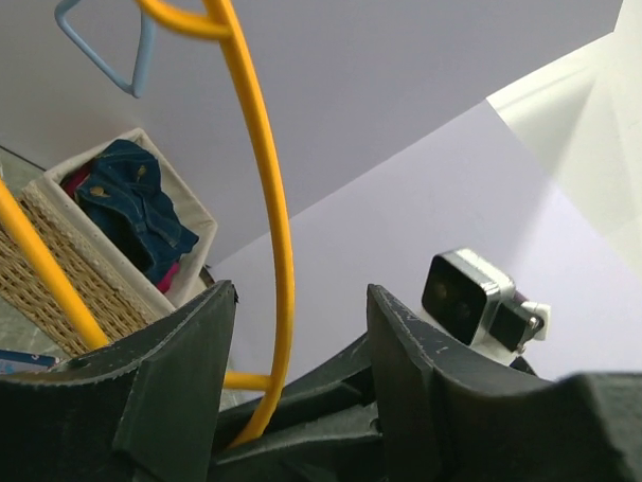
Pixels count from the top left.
I need the actual distance from the point at (625, 343) to the point at (213, 117), not the on-screen one.
a: 57.3 inches b: 89.9 inches c: 141.1 inches d: 36.5 inches
Answer:
d
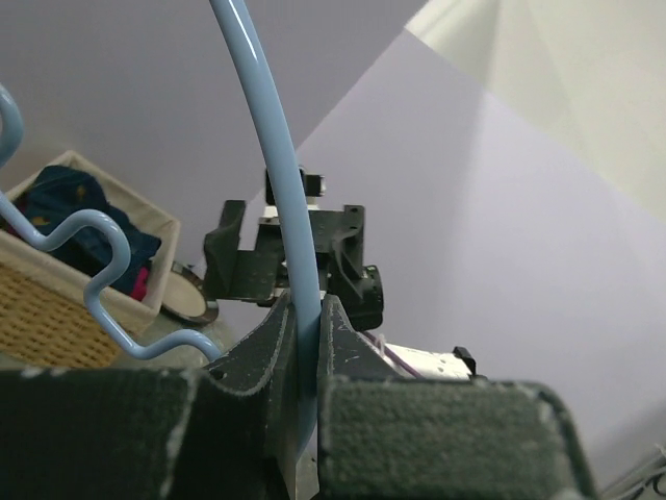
I need the actual distance from the point at (548, 197) to the point at (615, 81), not the on-screen one.
a: 4.2 inches b: 12.2 inches c: 2.4 inches d: 7.1 inches
Answer:
b
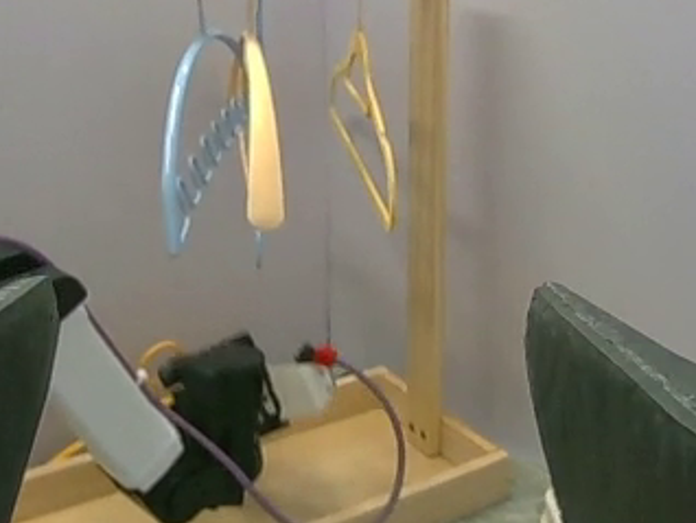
I need the actual distance from the point at (191, 414) to the point at (71, 285), not the on-screen one.
a: 3.6 inches b: 7.8 inches c: 5.3 inches
Answer:
b
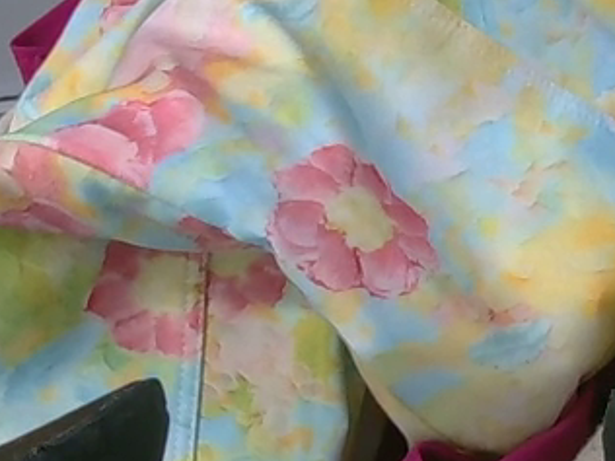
I need the actual distance from the point at (98, 164) to the point at (405, 109), not the on-screen one.
a: 1.8 inches b: 5.2 inches c: 3.6 inches d: 2.5 inches
Answer:
c
